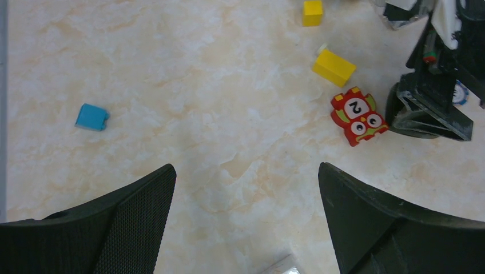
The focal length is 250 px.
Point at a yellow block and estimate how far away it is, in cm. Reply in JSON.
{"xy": [332, 67], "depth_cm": 33.0}
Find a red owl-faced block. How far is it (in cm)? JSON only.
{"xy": [354, 115], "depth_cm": 31.7}
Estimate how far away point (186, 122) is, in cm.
35.1
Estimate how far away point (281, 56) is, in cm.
36.6
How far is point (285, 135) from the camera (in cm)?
33.6
